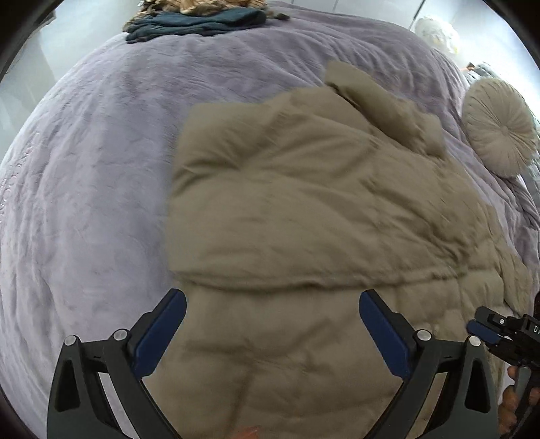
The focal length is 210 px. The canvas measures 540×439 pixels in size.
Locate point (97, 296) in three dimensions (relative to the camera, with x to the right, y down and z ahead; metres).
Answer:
(-0.155, 0.059, 0.131)

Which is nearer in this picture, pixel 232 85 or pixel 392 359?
pixel 392 359

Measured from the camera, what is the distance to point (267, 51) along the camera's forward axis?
252 mm

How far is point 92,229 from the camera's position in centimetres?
14.7

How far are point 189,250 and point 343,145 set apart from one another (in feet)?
0.555

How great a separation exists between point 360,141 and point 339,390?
9.19 inches

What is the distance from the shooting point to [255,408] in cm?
11.4

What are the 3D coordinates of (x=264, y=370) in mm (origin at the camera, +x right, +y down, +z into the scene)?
(-5, 99, 123)

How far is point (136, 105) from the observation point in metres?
0.187

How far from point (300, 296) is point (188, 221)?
0.096m

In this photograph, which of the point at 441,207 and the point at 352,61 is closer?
the point at 441,207

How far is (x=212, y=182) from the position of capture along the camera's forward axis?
0.150m

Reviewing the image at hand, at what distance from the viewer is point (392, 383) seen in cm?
12.7

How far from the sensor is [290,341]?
0.428 feet

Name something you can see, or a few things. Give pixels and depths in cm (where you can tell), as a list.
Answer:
- purple bed cover [90,168]
- large beige puffer jacket [303,209]: 16.0 cm
- round beige cushion [499,132]

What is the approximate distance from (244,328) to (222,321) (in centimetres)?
1.6

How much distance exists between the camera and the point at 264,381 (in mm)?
121

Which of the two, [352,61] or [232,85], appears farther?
[352,61]
